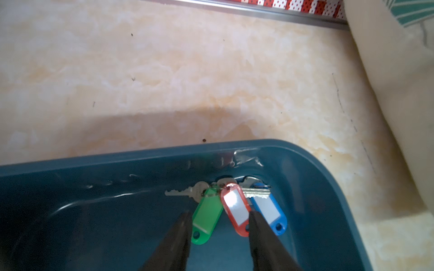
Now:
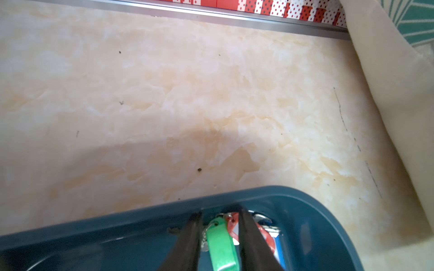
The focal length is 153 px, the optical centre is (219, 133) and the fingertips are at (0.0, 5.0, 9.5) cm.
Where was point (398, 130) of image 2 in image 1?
[392, 109]
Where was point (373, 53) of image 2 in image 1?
[368, 37]
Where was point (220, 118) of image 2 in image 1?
[224, 96]
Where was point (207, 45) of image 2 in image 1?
[212, 31]
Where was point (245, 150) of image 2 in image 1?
[246, 125]
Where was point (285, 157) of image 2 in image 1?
[284, 134]
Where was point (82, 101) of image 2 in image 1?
[98, 77]
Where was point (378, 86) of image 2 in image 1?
[373, 69]
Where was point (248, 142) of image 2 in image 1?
[249, 118]
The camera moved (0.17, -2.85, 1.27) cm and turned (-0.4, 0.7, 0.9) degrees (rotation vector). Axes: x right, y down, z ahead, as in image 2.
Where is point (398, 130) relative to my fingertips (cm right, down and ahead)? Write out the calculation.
In image 1: (392, 109)
Lens distortion: small
With the camera's turn undone = (392, 109) rotated by (0.4, -0.7, -0.9) degrees = (388, 106)
Shift in y = 106 - 130 = -24 px
Pixels from centre = 106 - 133 = -27 px
Depth = (focal length * move down - pixels from centre * move ahead) / shift = (153 * (-2.85) - (-27) * 1.27) / (-24) = (-436.05 - (-34.29)) / (-24) = -401.76 / (-24) = 16.7 cm
Right of the camera ≈ 19.7 cm
Down from the camera ≈ -0.4 cm
From the fingertips = (right, down, depth) - fingertips = (19.7, -0.4, 16.7) - (0.0, 5.0, 9.5) = (19.7, -5.4, 7.2) cm
Between the fingers? no
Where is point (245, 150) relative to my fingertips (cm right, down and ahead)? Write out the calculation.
In image 1: (246, 125)
Lens distortion: small
With the camera's turn undone = (246, 125) rotated by (0.4, -0.7, -0.9) degrees = (244, 124)
Shift in y = 124 - 150 = -26 px
Pixels from centre = 124 - 133 = -9 px
Depth = (focal length * move down - pixels from centre * move ahead) / shift = (153 * (-2.85) - (-9) * 1.27) / (-26) = (-436.05 - (-11.43)) / (-26) = -424.62 / (-26) = 16.3 cm
Right of the camera ≈ 2.8 cm
Down from the camera ≈ 1.6 cm
From the fingertips = (right, down, depth) - fingertips = (2.8, 1.6, 16.3) - (0.0, 5.0, 9.5) = (2.8, -3.4, 6.8) cm
Between the fingers? no
